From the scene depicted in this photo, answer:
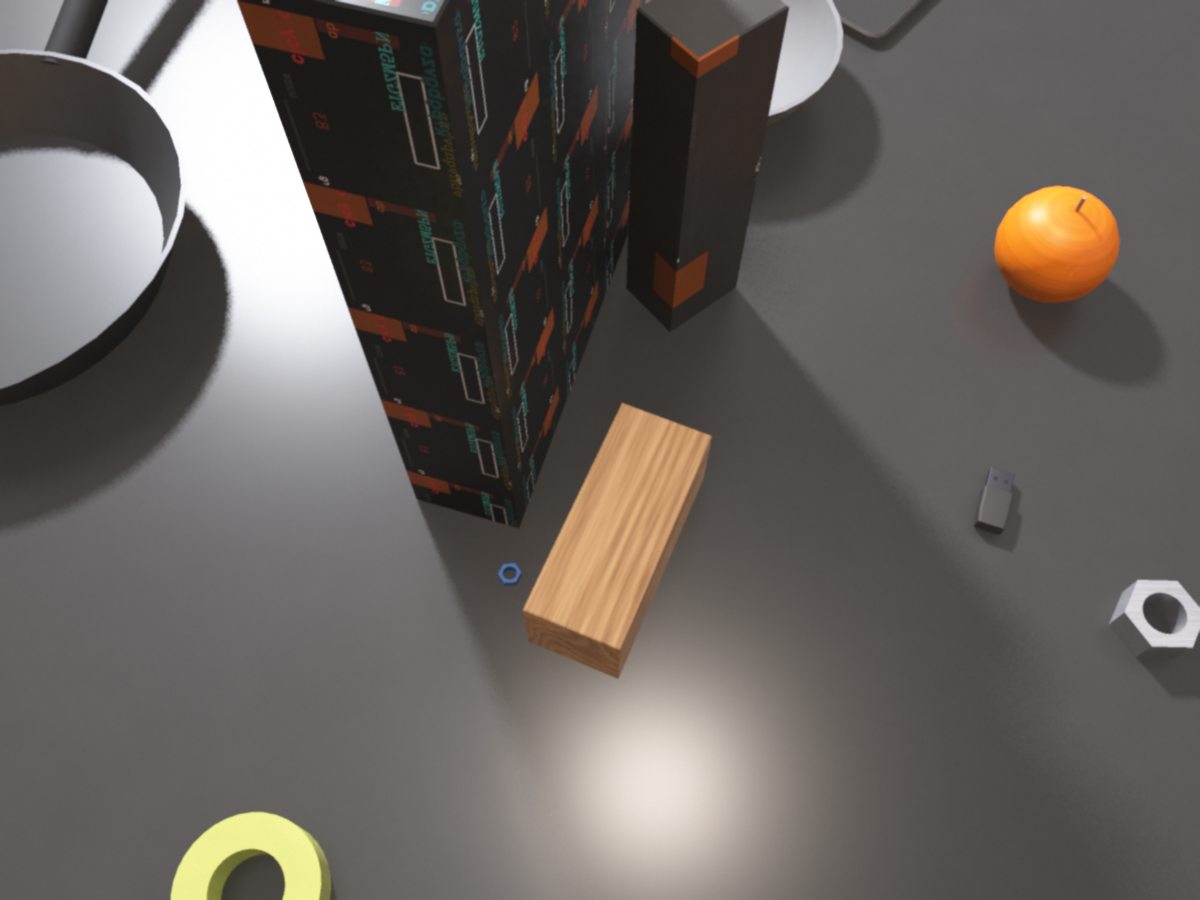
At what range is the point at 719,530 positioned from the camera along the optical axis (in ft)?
1.760

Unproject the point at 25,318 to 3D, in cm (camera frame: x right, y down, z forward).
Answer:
(-31.4, -7.2, 58.9)

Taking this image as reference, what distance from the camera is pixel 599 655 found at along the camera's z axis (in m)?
0.481

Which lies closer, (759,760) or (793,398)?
(759,760)

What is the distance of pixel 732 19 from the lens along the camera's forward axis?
16.92 inches

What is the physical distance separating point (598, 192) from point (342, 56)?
0.237m

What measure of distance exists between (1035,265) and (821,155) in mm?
151

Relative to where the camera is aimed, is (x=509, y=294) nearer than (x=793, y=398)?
Yes

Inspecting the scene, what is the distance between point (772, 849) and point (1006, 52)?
51.4cm

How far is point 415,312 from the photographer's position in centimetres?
38.3

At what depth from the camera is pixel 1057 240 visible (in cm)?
55.4

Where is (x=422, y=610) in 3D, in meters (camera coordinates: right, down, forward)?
(-0.085, 0.077, 0.517)

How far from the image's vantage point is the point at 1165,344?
0.587 m

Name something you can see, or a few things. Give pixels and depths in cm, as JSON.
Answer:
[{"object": "nut", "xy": [1170, 606], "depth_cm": 50.9}, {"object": "box", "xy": [697, 146], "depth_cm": 46.6}]

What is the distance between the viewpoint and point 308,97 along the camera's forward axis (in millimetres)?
298

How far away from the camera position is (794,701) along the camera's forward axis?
1.632ft

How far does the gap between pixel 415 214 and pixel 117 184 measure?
38.6 centimetres
